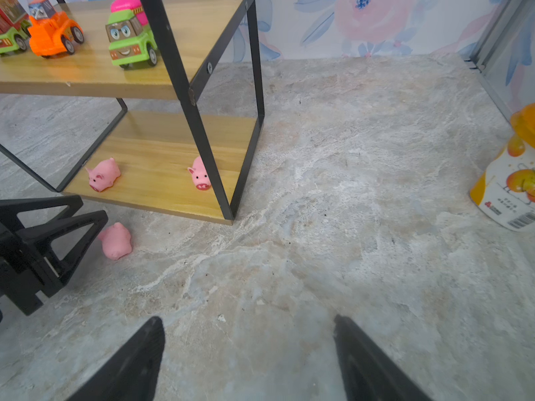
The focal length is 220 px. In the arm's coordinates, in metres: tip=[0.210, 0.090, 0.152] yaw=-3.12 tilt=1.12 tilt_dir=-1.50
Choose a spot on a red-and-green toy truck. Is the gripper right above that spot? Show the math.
Red-and-green toy truck: at (2, 22)
Where the gripper would land: (265, 357)
Offset right in the image ≈ -0.225 m
Offset up in the image ≈ 0.241 m
Image right, in the arm's axes = (cos(yaw), sin(yaw)) = (cos(-3.12), sin(-3.12)) = (-1.000, -0.022)
Image up, in the arm's axes = (-sin(yaw), cos(yaw)) = (0.022, -1.000)
Move = offset right * image right + offset up * image up = -0.225 * (-1.000, -0.022) + 0.241 * (0.022, -1.000) = (0.230, -0.236) m
New position = tip + move = (0.210, 0.090) + (0.230, -0.236) = (0.440, -0.146) m
Length of the move = sqrt(0.230^2 + (-0.236)^2) = 0.330 m
Lined up (within 0.02 m)? 0.330 >= 0.02, so no
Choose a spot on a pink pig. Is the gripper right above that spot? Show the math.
Pink pig: at (102, 176)
Where the gripper would land: (265, 357)
Offset right in the image ≈ -0.220 m
Offset up in the image ≈ 0.206 m
Image right, in the arm's axes = (cos(yaw), sin(yaw)) = (cos(-3.12), sin(-3.12)) = (-1.000, -0.022)
Image up, in the arm's axes = (-sin(yaw), cos(yaw)) = (0.022, -1.000)
Move = offset right * image right + offset up * image up = -0.220 * (-1.000, -0.022) + 0.206 * (0.022, -1.000) = (0.225, -0.201) m
New position = tip + move = (0.210, 0.090) + (0.225, -0.201) = (0.435, -0.111) m
Length of the move = sqrt(0.225^2 + (-0.201)^2) = 0.302 m
Lined up (within 0.02 m)? 0.302 >= 0.02, so no
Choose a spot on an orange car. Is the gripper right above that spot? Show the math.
Orange car: at (53, 29)
Where the gripper would land: (265, 357)
Offset right in the image ≈ -0.164 m
Offset up in the image ≈ 0.218 m
Image right, in the arm's axes = (cos(yaw), sin(yaw)) = (cos(-3.12), sin(-3.12)) = (-1.000, -0.022)
Image up, in the arm's axes = (-sin(yaw), cos(yaw)) = (0.022, -1.000)
Move = offset right * image right + offset up * image up = -0.164 * (-1.000, -0.022) + 0.218 * (0.022, -1.000) = (0.169, -0.214) m
New position = tip + move = (0.210, 0.090) + (0.169, -0.214) = (0.379, -0.124) m
Length of the move = sqrt(0.169^2 + (-0.214)^2) = 0.273 m
Lined up (within 0.02 m)? 0.273 >= 0.02, so no
